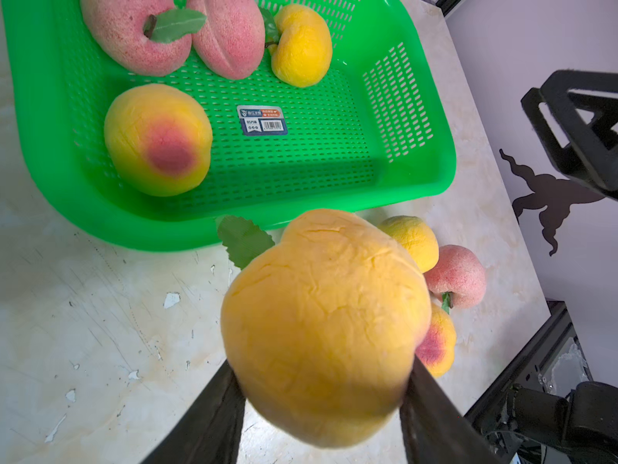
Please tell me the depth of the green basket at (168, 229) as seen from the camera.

15.0 centimeters

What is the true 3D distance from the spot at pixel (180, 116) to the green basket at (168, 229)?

7.8 centimeters

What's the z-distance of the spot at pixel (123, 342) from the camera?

20.6 centimeters

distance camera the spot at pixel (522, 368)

43.5 centimeters

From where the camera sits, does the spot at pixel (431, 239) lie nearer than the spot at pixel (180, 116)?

No

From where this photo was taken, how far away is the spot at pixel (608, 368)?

54.8 centimeters

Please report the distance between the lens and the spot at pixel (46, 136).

13.3 centimeters

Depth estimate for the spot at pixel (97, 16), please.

18.6 centimeters

